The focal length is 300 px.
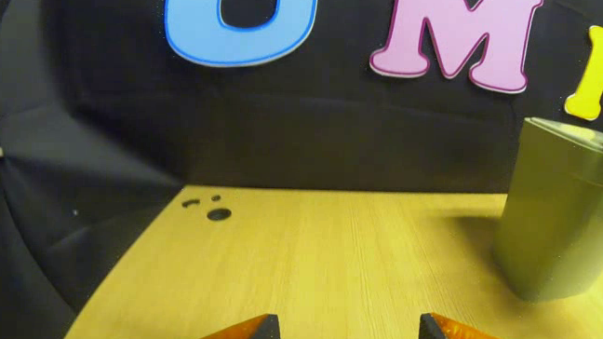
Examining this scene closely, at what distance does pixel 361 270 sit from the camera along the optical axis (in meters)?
0.455

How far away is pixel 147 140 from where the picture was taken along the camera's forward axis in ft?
2.123

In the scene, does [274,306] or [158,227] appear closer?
[274,306]

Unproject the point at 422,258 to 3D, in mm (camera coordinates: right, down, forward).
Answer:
(211, 179, 475)

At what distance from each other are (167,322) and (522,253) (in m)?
0.552

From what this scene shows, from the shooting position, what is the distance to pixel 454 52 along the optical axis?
0.490 metres

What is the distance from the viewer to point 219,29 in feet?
1.641

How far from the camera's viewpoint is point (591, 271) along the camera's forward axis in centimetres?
27.4

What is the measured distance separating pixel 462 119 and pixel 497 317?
0.455 meters

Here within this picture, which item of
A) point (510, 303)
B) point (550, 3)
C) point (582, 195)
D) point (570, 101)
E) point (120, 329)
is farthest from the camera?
point (570, 101)

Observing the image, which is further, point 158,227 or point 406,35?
point 158,227

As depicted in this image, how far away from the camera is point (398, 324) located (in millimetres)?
336

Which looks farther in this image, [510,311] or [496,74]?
[496,74]

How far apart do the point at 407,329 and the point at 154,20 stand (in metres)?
0.758

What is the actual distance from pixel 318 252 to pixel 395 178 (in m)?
0.287

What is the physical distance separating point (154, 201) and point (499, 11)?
96.1 cm

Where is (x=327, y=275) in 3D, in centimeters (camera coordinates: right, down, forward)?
(3.7, 19.1, 44.6)

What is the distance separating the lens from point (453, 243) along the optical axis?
20.19 inches

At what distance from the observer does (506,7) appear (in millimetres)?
419

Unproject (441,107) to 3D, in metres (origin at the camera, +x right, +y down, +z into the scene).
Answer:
(0.286, -0.152, 0.560)

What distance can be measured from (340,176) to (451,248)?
1.001 feet

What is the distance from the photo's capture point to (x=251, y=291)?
0.412 m

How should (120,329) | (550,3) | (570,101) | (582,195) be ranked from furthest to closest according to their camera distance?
1. (570,101)
2. (550,3)
3. (120,329)
4. (582,195)
